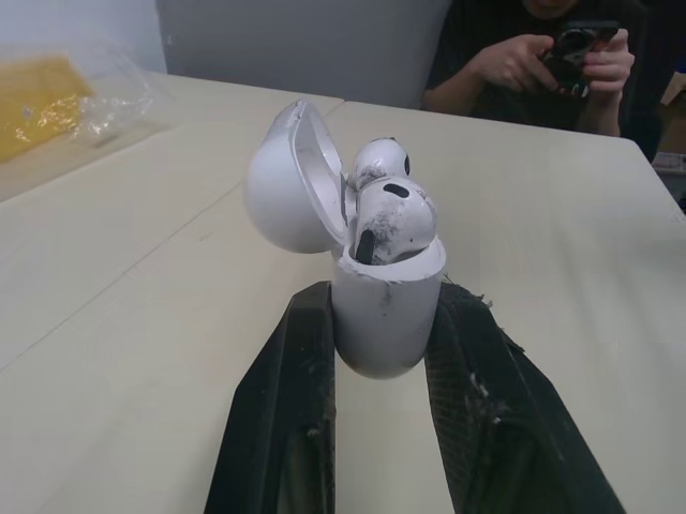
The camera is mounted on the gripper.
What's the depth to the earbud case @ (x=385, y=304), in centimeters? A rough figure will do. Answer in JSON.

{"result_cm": 7}

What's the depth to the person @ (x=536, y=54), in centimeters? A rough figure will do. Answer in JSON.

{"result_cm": 60}

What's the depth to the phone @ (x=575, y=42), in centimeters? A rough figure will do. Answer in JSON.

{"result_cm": 53}

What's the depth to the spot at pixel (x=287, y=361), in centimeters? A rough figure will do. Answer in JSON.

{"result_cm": 6}

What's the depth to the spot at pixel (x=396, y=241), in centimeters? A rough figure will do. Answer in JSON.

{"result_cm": 7}

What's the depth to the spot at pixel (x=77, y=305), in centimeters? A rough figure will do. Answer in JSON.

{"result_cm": 24}

